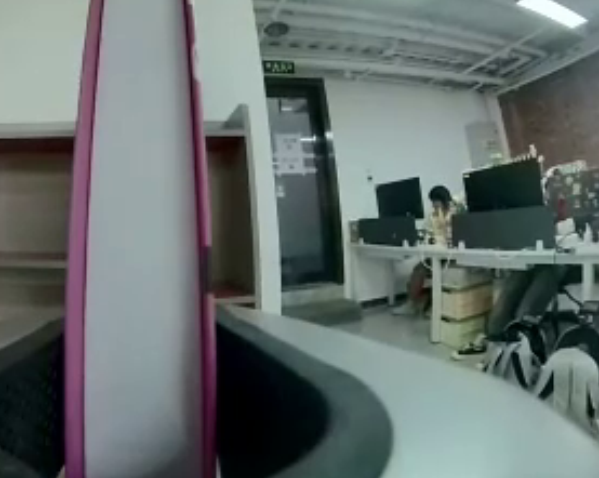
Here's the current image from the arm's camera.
The camera sees the point at 388,275 at a depth of 433.2 cm.
Seen from the camera, the point at 107,217 lies at a depth of 7.4 cm.
The camera's distance to the point at 340,111 comes out to 403.0 cm.
